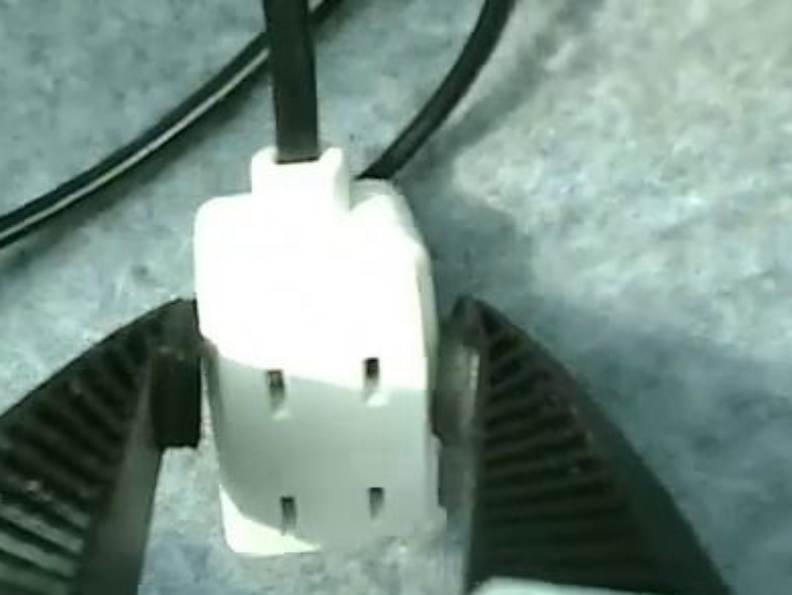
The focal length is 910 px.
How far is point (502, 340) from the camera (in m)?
0.116
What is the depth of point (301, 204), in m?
0.111
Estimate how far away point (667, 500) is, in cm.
8.8
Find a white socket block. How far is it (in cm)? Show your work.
Position in the image: (317, 315)
Edges: (207, 360), (435, 333)
Apparent span = sqrt((435 - 207)^2 + (360 - 333)^2) = 230 px
True span: about 2.9 cm
Depth = focal length * true span / apparent span = 910 * 2.9 / 230 = 11.5 cm
